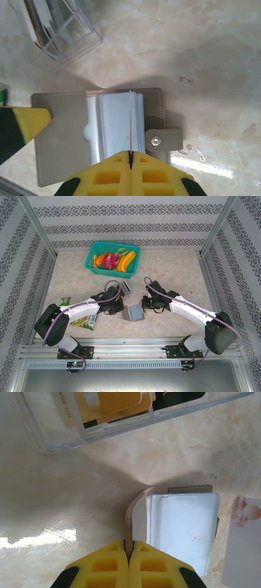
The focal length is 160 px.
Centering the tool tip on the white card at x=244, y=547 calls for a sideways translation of 10 cm right.
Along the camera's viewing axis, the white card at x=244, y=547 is 13 cm out.
